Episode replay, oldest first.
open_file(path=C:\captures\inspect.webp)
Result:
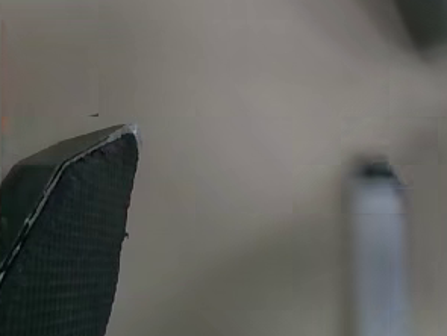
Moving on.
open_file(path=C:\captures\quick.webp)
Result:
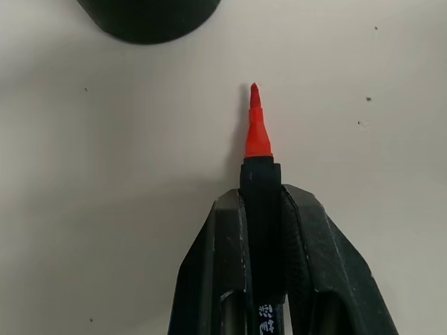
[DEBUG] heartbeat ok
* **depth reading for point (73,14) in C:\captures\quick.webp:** 123 mm
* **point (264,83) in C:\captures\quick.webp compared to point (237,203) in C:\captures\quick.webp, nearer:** Point (237,203) in C:\captures\quick.webp
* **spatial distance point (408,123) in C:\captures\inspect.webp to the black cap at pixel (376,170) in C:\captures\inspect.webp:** 12 mm
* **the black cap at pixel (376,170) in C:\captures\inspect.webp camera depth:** 116 mm
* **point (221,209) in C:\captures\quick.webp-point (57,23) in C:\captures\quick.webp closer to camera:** Point (221,209) in C:\captures\quick.webp
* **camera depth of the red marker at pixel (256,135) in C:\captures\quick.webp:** 102 mm
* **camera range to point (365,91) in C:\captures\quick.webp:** 112 mm
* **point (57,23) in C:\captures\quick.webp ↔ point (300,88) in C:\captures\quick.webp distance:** 97 mm
